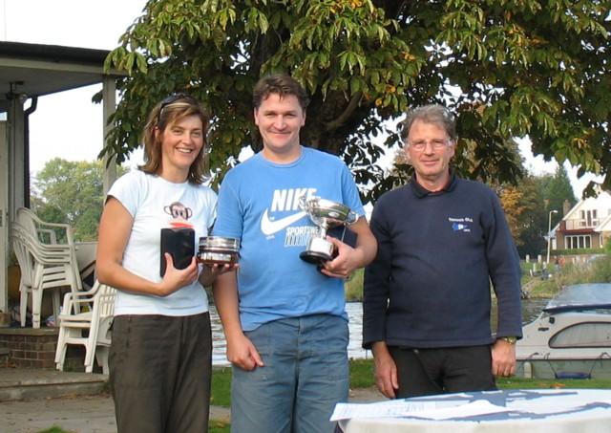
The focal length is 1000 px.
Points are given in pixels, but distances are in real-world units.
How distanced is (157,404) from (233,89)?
6.82 m

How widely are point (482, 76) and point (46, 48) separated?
4.35 metres

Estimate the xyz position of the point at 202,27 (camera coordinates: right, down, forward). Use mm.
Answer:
(-913, -1682, 8914)

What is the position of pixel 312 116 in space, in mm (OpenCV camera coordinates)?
(77, -1081, 10805)

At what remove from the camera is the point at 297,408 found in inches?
152

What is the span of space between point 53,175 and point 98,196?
2282 millimetres

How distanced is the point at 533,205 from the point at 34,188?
45568 mm

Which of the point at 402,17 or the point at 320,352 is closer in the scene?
the point at 320,352

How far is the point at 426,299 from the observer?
13.2 feet

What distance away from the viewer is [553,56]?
9.80m

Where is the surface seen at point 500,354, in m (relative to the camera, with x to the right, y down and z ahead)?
(0.79, 0.55, 4.04)

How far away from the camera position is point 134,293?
147 inches

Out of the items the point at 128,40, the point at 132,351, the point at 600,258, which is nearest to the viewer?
the point at 132,351

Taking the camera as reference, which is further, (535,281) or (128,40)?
(535,281)

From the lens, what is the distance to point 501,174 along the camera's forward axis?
42.5 feet

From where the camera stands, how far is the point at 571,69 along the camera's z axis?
9.96 metres

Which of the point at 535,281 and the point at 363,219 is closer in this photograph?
the point at 363,219

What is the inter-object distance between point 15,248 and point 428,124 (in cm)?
746

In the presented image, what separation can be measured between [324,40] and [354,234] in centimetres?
499

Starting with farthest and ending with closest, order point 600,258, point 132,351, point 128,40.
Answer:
1. point 600,258
2. point 128,40
3. point 132,351

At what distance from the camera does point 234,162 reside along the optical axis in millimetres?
10305

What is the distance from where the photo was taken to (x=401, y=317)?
13.4 ft

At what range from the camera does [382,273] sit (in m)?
4.15
